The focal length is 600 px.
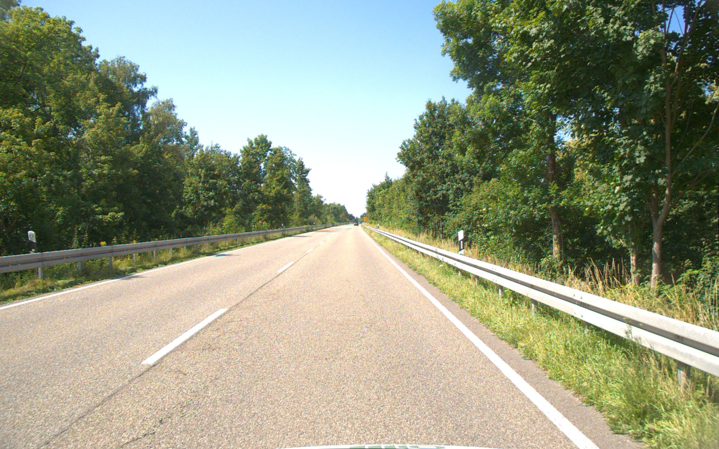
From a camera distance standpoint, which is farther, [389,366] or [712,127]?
[712,127]

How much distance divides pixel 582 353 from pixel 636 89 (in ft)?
26.2

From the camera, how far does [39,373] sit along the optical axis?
622 cm

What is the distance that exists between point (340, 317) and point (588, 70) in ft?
29.8

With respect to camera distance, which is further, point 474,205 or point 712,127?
point 474,205

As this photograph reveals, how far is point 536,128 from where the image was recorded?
2104cm

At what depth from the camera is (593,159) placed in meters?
14.3

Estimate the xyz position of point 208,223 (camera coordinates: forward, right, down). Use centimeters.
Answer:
(4902, -1272, 21)

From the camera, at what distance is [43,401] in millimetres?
5184

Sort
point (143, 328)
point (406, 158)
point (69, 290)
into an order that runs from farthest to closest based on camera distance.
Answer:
point (406, 158)
point (69, 290)
point (143, 328)

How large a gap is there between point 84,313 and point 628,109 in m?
11.3

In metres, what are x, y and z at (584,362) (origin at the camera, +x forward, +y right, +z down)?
(6.04, 2.18, 1.35)

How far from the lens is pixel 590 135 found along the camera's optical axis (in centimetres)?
1535

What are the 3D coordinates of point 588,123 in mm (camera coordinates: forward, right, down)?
(13256, 4901, -2038)

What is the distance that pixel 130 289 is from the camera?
13667 mm

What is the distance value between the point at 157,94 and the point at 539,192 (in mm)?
57744

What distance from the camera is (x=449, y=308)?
1093 centimetres

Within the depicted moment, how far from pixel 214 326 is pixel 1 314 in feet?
13.1

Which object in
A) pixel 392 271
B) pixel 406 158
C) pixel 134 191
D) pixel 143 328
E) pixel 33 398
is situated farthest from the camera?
pixel 406 158

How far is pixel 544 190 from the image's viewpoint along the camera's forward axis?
22105 mm

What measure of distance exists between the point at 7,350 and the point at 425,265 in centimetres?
1283

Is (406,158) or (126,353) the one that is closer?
(126,353)

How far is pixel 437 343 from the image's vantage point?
783 centimetres
